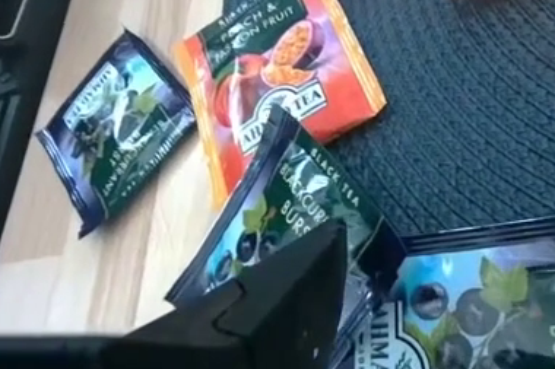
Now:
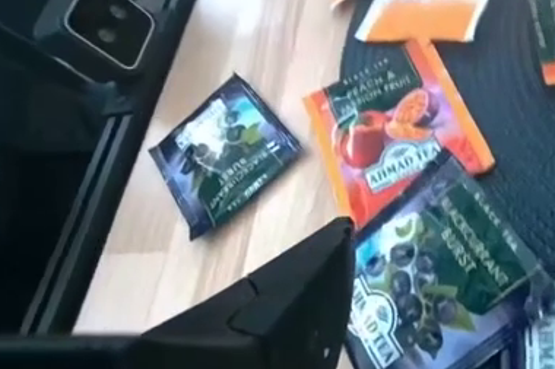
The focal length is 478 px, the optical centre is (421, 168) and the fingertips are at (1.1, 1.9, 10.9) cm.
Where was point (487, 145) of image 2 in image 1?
[379, 84]
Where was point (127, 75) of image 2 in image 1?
[3, 46]
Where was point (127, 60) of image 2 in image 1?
[0, 28]
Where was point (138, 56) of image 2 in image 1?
[14, 21]
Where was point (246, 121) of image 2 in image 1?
[138, 85]
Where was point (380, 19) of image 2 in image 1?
out of view
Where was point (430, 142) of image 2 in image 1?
[311, 86]
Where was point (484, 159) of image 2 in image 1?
[374, 103]
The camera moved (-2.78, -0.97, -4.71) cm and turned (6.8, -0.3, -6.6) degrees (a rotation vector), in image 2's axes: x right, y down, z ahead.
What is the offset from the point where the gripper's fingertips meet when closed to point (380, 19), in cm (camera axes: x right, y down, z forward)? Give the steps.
Match in image 1: out of view, so can't triangulate
Estimated depth ≈ 23.6 cm
Right of the camera = (x − centre x) × depth / focal length = (380 − 421) × 23.6 / 478 = -2.0 cm
Down from the camera = (y − centre y) × depth / focal length = (19 − 168) × 23.6 / 478 = -7.4 cm
From the fingertips = (right, down, depth) − fingertips = (-2.0, -7.4, 23.6) − (1.1, 1.9, 10.9) = (-3.1, -9.3, 12.7) cm
Would closing now pinch that exact spot? no
